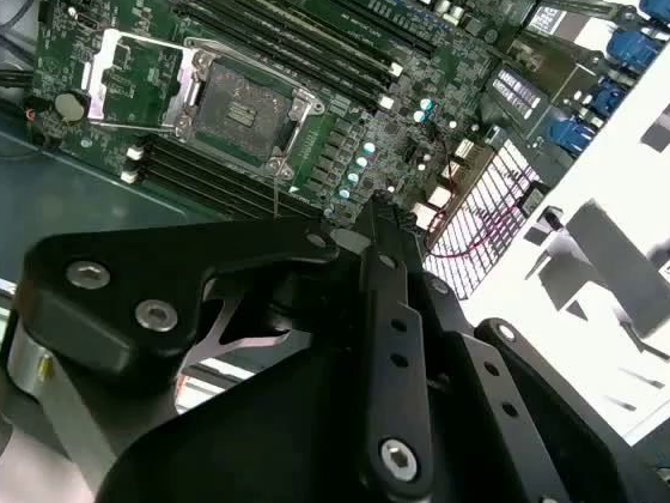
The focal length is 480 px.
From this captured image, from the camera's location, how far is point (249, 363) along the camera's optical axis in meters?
0.269

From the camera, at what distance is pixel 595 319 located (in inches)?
17.23

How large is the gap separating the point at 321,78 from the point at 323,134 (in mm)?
39

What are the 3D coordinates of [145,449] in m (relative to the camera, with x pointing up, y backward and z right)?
(-0.024, -0.058, -0.023)

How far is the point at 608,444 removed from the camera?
0.283 ft

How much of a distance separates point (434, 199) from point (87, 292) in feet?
0.949

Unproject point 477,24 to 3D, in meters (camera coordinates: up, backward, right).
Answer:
(0.119, -0.248, 0.075)

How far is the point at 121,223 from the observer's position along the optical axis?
1.106 feet

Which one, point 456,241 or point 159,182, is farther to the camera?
point 159,182

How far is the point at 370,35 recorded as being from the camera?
1.018 ft

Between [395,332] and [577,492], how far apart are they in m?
0.044

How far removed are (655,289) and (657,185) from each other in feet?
0.409

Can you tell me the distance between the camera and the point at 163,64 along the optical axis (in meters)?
0.330

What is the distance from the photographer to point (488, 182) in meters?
0.302

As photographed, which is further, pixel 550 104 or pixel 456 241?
pixel 456 241

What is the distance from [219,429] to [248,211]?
1.071 ft

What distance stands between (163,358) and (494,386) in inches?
2.28

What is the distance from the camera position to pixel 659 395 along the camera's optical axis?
1.606 ft

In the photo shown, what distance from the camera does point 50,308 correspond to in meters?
0.068

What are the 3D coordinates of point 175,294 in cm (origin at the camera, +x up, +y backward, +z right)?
(-0.7, -7.8, -2.6)

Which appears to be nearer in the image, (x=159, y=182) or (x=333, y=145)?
(x=333, y=145)

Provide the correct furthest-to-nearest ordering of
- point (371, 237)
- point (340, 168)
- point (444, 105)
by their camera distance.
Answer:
1. point (340, 168)
2. point (444, 105)
3. point (371, 237)

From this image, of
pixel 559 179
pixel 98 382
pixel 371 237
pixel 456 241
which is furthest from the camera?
pixel 456 241
